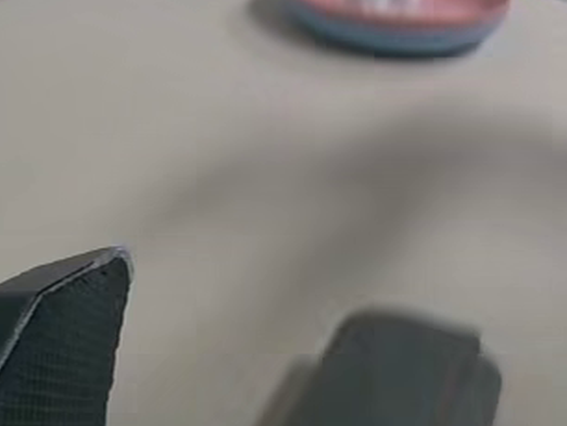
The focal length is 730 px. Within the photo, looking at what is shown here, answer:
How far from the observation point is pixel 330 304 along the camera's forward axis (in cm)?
30.6

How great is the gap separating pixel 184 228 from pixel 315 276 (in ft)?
0.229

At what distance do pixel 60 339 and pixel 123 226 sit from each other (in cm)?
27.4

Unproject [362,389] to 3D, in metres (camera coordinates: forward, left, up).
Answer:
(0.253, -0.027, -0.061)

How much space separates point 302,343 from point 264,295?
3.3 cm

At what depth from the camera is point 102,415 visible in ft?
0.298

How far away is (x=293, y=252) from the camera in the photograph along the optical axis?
1.103ft

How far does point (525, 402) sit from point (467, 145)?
196 mm

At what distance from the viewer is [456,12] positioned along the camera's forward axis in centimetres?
59.3

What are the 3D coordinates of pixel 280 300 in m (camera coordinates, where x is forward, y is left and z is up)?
(0.308, 0.001, -0.037)

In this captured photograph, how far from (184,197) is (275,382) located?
13.2 centimetres

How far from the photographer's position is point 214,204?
0.366m

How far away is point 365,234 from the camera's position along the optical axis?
0.350 meters

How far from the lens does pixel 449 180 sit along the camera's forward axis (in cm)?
39.2

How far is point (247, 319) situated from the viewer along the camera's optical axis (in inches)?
11.71

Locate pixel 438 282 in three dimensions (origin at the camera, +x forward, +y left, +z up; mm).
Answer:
(318, -68, -31)

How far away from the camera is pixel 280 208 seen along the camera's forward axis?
0.366 metres

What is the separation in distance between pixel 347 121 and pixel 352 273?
14.3cm
